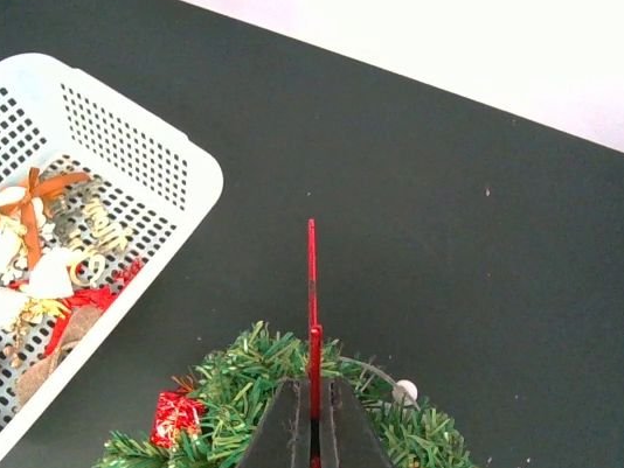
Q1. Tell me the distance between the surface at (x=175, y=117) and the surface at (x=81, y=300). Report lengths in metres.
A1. 0.255 metres

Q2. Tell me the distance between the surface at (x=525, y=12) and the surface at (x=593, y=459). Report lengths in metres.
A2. 0.484 metres

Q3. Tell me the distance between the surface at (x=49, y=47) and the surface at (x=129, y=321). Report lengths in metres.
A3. 0.394 metres

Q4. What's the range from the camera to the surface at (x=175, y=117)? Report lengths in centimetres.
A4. 57.0 centimetres

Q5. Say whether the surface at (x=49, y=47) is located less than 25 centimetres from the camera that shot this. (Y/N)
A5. N

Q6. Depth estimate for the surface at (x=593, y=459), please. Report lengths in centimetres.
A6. 46.1 centimetres

